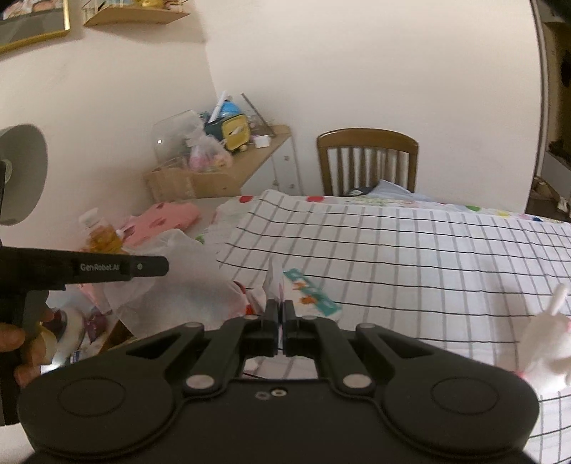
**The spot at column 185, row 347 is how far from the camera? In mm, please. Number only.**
72

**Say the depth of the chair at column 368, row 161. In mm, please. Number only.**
1112

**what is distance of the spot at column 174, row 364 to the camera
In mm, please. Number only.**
64

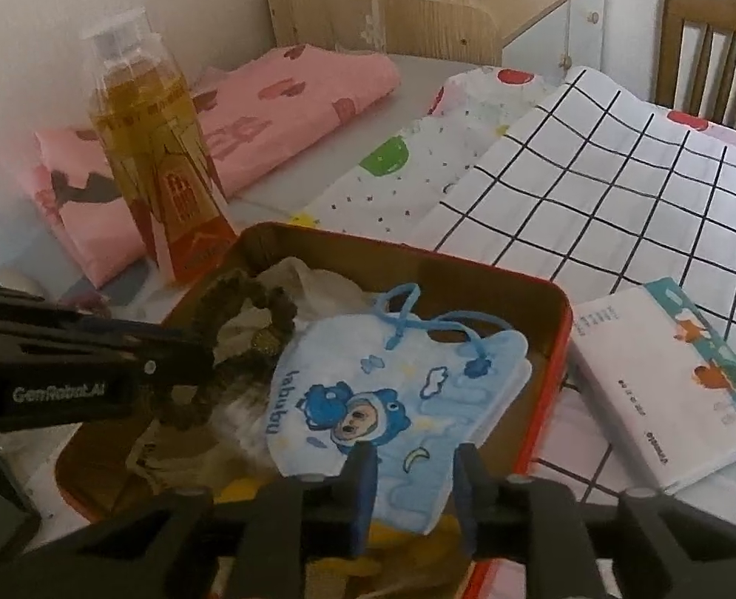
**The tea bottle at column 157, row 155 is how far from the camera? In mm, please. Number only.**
312

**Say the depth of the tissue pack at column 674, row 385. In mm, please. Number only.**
236

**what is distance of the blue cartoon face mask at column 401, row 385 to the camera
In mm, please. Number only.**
217

